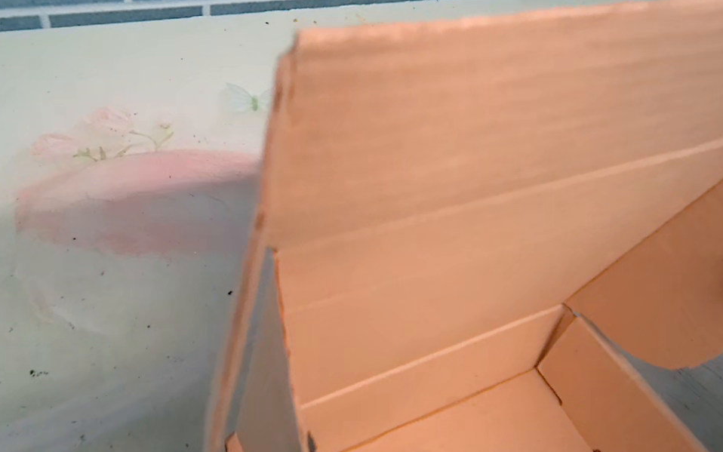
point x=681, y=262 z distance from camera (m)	0.173
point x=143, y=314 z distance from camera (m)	0.228
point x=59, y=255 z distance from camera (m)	0.237
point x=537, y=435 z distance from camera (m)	0.229
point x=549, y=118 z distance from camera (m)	0.085
